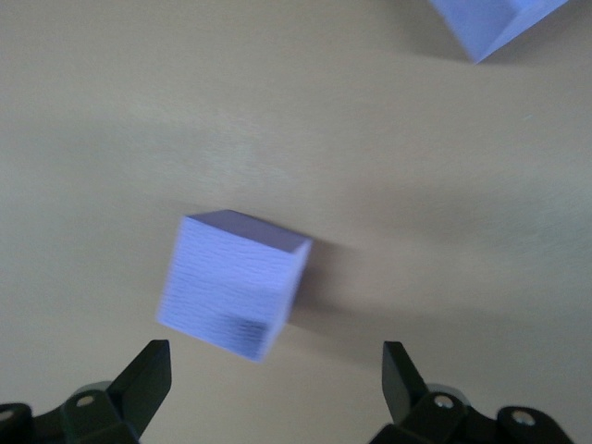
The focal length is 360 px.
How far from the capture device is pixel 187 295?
0.608ft

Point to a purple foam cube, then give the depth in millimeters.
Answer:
(233, 284), 180 millimeters

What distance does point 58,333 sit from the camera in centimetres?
27.6

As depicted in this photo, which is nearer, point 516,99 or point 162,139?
point 516,99

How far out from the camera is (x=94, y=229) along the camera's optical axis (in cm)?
26.0

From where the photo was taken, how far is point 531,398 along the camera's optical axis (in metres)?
0.22

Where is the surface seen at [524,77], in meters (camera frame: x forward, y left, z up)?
(0.198, -0.126, 0.083)

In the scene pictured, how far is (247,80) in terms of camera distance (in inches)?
8.95

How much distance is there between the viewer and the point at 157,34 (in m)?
0.23

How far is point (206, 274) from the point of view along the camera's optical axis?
0.596 ft

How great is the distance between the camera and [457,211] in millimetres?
213

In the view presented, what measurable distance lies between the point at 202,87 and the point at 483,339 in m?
0.24

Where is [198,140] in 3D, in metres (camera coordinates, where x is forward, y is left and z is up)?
(0.238, 0.067, 0.057)

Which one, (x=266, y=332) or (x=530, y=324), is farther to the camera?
(x=530, y=324)

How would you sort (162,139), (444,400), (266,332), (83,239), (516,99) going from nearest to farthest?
(444,400) < (266,332) < (516,99) < (162,139) < (83,239)

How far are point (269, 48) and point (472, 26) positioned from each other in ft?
0.38

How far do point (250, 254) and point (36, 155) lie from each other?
0.20m

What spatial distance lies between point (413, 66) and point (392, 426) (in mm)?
192
